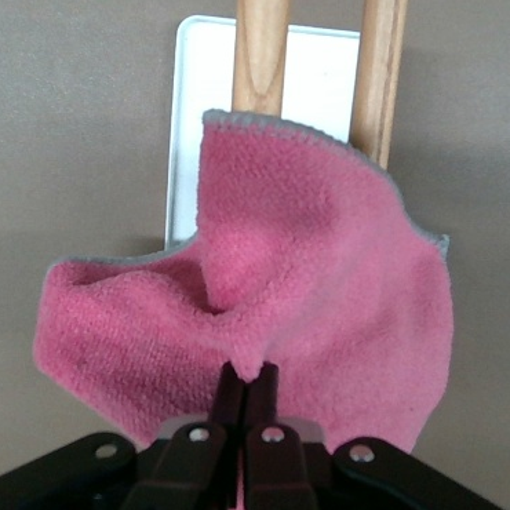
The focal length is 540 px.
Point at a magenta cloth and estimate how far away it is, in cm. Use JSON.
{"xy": [308, 272], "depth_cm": 15.2}
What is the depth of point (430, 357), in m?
0.206
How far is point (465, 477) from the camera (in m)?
0.332
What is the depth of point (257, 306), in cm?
15.0
